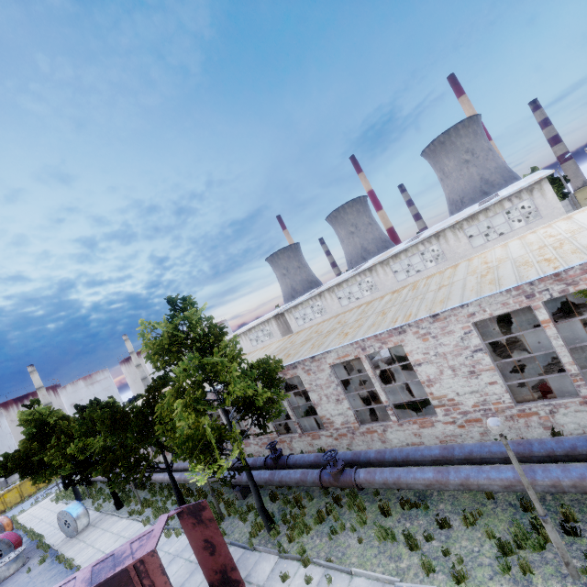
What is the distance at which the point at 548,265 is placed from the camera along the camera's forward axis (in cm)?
890

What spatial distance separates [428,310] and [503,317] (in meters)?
12.5

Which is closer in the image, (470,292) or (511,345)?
(470,292)

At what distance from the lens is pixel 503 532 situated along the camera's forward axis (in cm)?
740

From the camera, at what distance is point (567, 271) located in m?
8.30

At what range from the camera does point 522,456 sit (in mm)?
7953

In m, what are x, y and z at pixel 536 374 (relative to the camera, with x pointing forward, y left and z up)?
(12.87, -10.64, -3.56)

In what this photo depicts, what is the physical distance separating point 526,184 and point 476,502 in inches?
1047

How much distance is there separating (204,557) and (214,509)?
5369mm

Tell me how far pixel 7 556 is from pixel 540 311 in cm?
3488

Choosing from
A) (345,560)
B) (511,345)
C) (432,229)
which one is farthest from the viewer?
(432,229)

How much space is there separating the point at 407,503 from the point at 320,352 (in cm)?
631

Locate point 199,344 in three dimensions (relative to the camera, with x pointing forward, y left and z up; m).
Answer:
(12.50, 4.00, -2.17)

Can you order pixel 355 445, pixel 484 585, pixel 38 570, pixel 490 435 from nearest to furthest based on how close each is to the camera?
pixel 484 585 < pixel 490 435 < pixel 355 445 < pixel 38 570

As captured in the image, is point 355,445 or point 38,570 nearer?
point 355,445

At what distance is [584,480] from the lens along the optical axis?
21.2 ft

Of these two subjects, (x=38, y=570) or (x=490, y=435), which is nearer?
(x=490, y=435)

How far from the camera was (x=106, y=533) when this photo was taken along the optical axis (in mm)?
18625

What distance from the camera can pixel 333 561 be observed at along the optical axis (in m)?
8.90

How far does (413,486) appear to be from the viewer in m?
8.91

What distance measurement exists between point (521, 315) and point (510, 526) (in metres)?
14.5

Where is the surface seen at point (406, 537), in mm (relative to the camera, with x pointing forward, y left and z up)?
(8039, -3103, -6670)

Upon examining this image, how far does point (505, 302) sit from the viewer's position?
366 inches
